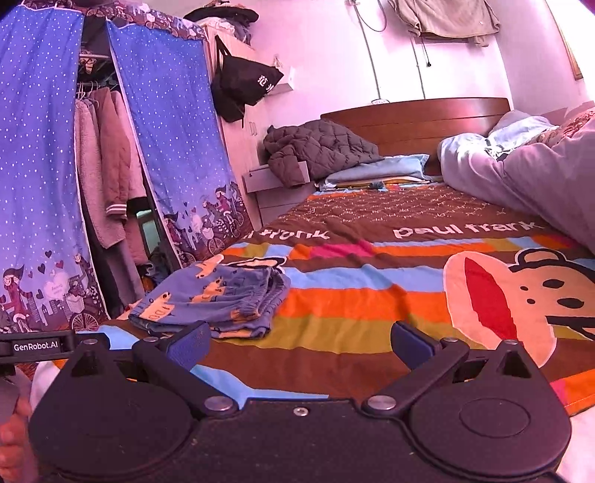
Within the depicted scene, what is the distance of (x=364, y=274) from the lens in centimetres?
47.6

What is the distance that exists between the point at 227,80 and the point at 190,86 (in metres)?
0.25

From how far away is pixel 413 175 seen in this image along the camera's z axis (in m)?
1.49

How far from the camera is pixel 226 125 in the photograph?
60.30 inches

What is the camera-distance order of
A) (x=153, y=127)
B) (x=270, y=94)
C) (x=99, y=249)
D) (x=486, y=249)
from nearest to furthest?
(x=486, y=249) → (x=99, y=249) → (x=153, y=127) → (x=270, y=94)

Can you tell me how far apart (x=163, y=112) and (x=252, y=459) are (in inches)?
52.63

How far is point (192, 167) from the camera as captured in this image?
45.70 inches

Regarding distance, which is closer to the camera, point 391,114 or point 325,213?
point 325,213

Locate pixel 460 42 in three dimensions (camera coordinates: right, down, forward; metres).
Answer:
(1.195, -1.612, 1.353)

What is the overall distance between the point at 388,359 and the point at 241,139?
1745 mm

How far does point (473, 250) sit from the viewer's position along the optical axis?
1.584 ft

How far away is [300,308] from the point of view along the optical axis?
15.52 inches

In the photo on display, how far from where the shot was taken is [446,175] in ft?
4.05

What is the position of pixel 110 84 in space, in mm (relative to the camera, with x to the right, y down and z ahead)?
(-787, -713, 778)

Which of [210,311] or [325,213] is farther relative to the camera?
[325,213]

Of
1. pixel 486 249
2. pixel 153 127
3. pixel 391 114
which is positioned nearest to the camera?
pixel 486 249

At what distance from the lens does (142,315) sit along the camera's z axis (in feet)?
1.17

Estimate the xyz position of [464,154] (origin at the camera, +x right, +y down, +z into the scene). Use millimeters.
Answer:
(754, -475, 1065)

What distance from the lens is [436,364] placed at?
0.07 metres

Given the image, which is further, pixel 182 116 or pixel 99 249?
pixel 182 116

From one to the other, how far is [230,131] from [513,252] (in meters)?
1.60

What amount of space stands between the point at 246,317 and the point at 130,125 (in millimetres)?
964

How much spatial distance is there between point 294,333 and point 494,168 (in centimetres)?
91.3
